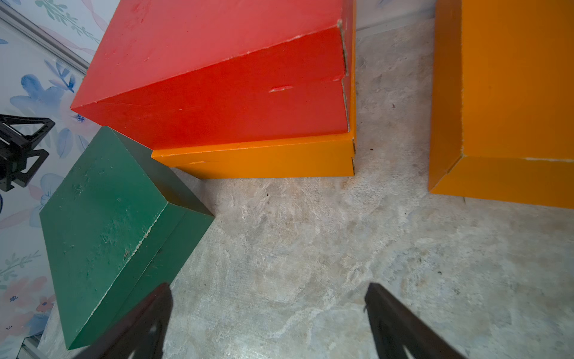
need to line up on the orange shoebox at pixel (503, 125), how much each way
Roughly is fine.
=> 19cm to the right, then 5cm up
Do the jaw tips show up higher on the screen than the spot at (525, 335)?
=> yes
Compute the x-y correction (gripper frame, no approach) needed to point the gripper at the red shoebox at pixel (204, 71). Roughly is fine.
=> 6cm to the left, then 9cm up
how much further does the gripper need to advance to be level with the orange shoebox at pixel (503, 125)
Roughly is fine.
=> 11cm
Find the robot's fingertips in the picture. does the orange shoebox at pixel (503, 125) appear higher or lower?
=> higher
